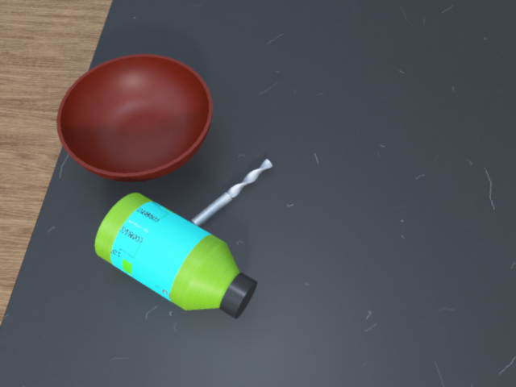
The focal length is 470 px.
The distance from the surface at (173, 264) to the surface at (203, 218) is 7.5 cm.
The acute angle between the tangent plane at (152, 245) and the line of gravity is 75 degrees.
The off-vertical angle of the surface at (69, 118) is 21 degrees.
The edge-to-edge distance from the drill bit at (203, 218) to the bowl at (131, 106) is 4.0 cm.
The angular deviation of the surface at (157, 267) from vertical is 52 degrees.
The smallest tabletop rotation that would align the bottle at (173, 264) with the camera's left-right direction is 31 degrees.
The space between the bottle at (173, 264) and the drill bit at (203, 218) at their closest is 1.4 cm.
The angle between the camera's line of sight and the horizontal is 61 degrees.
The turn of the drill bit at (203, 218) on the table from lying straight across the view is 44 degrees.
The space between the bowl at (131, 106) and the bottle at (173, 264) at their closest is 1.4 cm.
